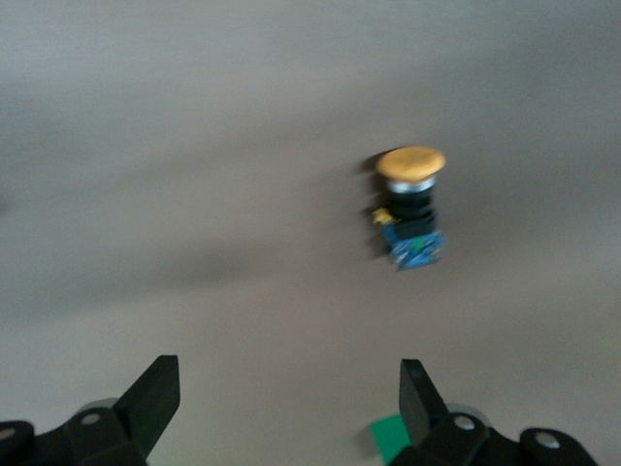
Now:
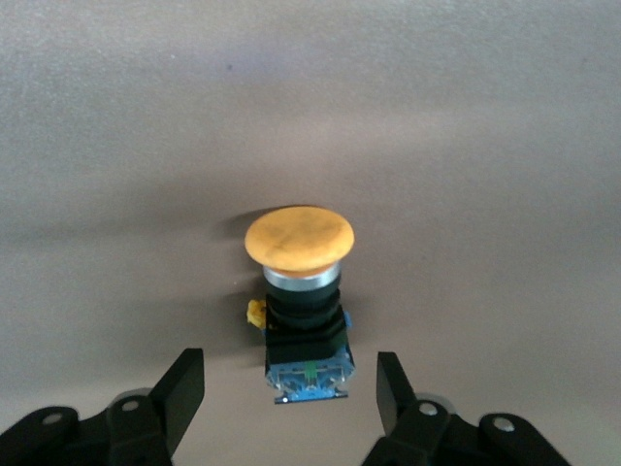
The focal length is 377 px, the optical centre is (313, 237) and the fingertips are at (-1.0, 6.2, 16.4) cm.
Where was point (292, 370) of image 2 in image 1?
[405, 245]
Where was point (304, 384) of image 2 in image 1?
[413, 254]
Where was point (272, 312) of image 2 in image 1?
[392, 209]
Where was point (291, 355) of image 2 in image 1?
[404, 235]
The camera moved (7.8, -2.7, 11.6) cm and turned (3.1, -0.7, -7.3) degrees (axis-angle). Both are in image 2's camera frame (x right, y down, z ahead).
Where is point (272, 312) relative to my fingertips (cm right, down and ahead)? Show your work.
Match in image 1: (392, 209)
Lens distortion: small
With the camera's turn undone = (392, 209) rotated by (-3.1, 0.7, 7.3) degrees = (398, 240)
Disparity in x = 398 − 272 = 126 px
Pixels from centre = 398 − 313 = 85 px
Depth = (focal length × move right − pixels from centre × move ahead) / disparity = (377 × 7.8 − 85 × 11.6) / 126 = (2940.6 − 986) / 126 = 1954.6 / 126 = 15.5 cm
Right of the camera = (x − centre x) × depth / focal length = (272 − 313) × 15.5 / 377 = -1.7 cm
Down from the camera = (y − centre y) × depth / focal length = (312 − 237) × 15.5 / 377 = 3.1 cm
From the fingertips = (right, down, depth) − fingertips = (-1.7, 3.1, 15.5) − (-1.0, 6.2, 16.4) = (-0.7, -3.1, -0.9) cm
Would closing now pinch that exact spot? no
